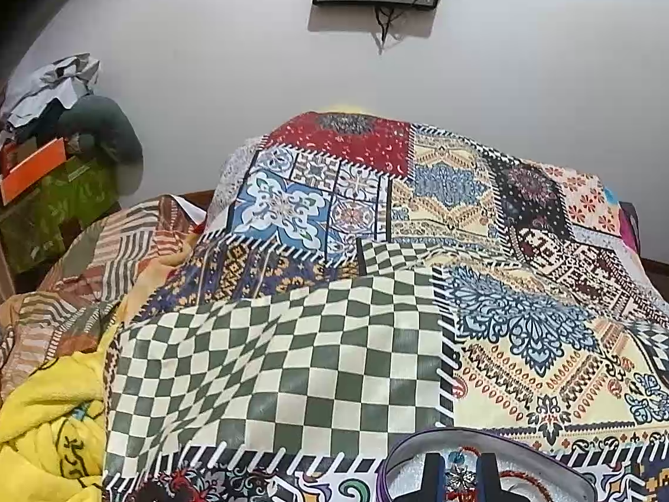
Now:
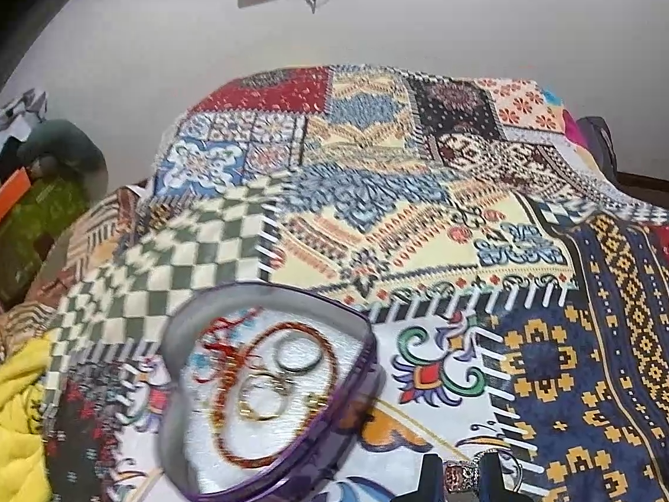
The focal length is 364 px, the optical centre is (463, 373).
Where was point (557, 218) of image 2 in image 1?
[663, 364]
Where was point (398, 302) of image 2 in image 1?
[578, 451]
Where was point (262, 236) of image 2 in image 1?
[442, 359]
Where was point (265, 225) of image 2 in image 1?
[445, 347]
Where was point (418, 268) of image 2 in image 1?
[593, 421]
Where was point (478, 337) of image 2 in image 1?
[630, 482]
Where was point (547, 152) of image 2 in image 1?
[609, 258]
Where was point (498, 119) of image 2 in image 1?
[568, 217]
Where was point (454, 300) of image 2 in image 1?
[618, 452]
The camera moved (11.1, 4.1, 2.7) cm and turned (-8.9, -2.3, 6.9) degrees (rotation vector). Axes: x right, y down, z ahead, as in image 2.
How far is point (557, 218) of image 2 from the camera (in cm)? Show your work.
In image 1: (663, 364)
Lens distortion: too large to triangulate
Depth by eye ≈ 24.2 cm
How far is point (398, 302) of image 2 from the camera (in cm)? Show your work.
In image 1: (578, 451)
Lens distortion: small
Without the rotation = (578, 451) rotated by (8.9, 2.3, -6.9) degrees = (597, 379)
Shift in x = 597 - 398 = 199 px
Pixels from centre = 597 - 463 = 134 px
Depth = (focal length * move right - pixels from centre * move ahead) / shift = (364 * 11.1 - 134 * 2.7) / 199 = (4040.4 - 361.8) / 199 = 3678.6 / 199 = 18.5 cm
